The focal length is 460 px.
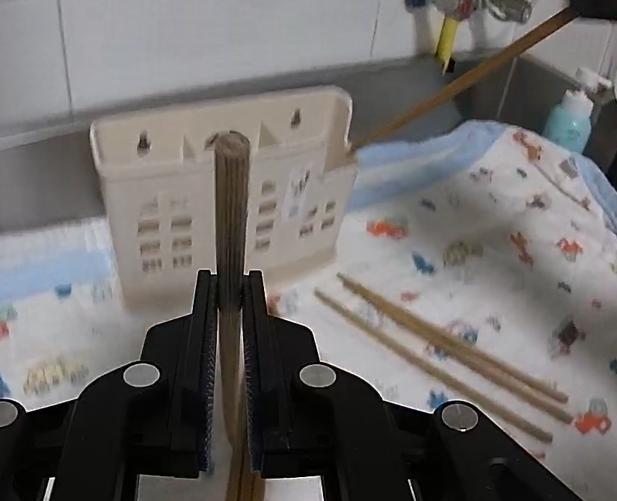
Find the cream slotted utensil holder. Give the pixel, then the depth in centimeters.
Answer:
[167, 222], 29.0 centimeters

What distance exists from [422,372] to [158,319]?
211 mm

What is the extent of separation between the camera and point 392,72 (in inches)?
19.53

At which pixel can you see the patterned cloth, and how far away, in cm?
(564, 252), 47.7 cm

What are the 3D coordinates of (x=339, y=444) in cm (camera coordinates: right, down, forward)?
(0.6, 3.2, 7.2)

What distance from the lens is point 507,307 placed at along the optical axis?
0.410 m

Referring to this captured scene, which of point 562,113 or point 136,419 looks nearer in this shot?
point 136,419

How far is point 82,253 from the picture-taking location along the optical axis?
1.213ft

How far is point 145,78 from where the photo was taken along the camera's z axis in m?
0.360

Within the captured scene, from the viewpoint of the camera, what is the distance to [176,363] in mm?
91

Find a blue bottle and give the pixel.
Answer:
[568,123]

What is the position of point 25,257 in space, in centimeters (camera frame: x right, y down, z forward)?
(-23.9, 1.4, 34.2)

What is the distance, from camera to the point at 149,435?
73mm

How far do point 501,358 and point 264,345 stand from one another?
334 mm

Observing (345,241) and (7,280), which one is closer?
(7,280)

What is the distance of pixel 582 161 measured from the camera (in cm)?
55.2

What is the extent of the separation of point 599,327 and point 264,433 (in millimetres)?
452

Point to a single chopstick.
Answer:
(467,77)

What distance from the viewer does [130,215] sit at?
27.4 centimetres

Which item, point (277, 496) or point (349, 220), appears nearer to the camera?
point (277, 496)

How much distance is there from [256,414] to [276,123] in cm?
29.8
